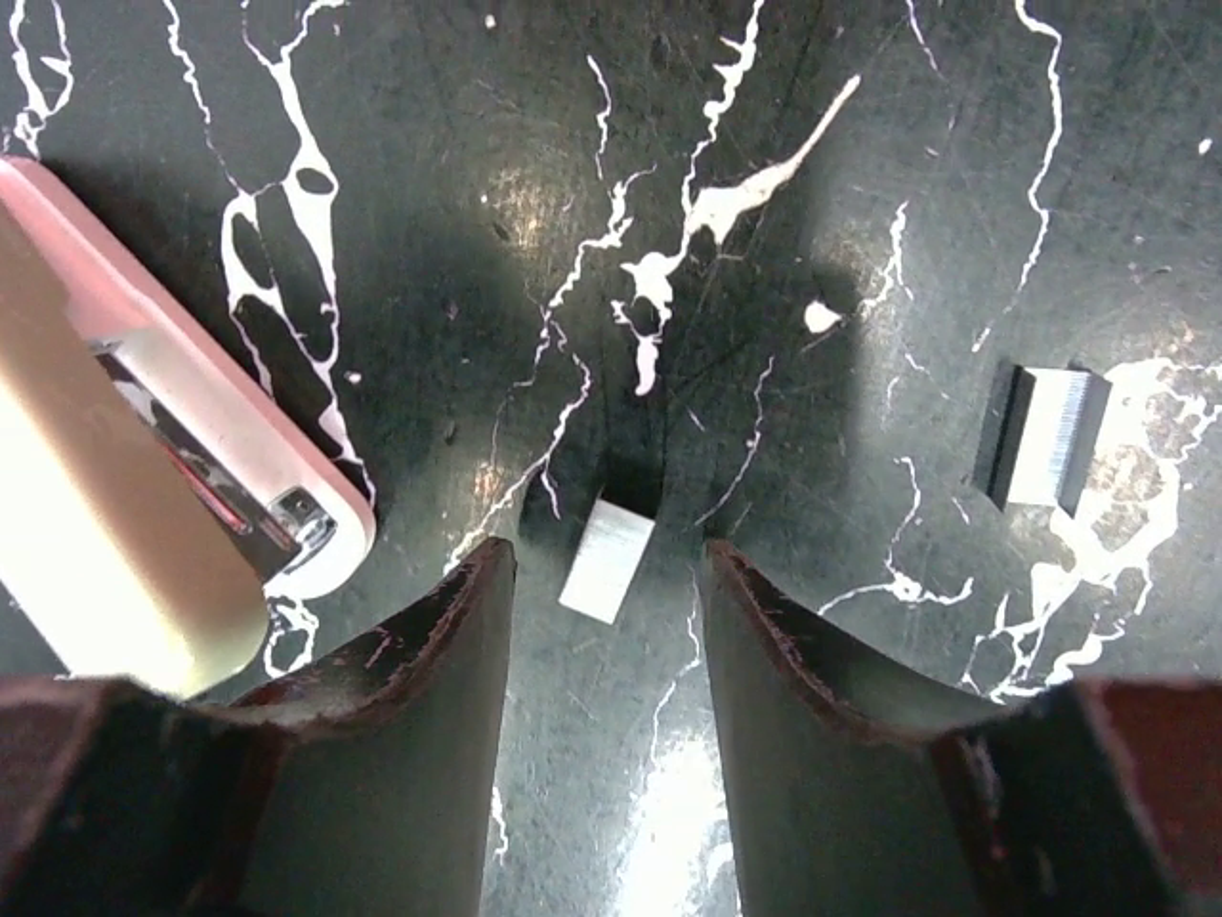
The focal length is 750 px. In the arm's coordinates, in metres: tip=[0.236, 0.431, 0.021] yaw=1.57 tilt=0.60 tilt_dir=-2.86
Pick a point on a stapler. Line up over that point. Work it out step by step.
Stapler: pixel (132, 516)
Spot straight below the gripper: (610, 562)
Error right in the image ≈ -0.066 m
Error up in the image ≈ 0.022 m
Image right, in the arm's axes = (cos(yaw), sin(yaw)) = (cos(1.57), sin(1.57)) = (0.001, 1.000)
Image up, in the arm's axes = (-sin(yaw), cos(yaw)) = (-1.000, 0.001)
Move = error right × image right + error up × image up = -0.066 × (0.001, 1.000) + 0.022 × (-1.000, 0.001) = (-0.022, -0.066) m
Goal = tip + move = (0.236, 0.431) + (-0.022, -0.066) = (0.214, 0.365) m
Distance to move = √((-0.022)² + (-0.066)²) = 0.070 m
Already lined up (within 0.02 m)? 0.070 ≥ 0.02, so no
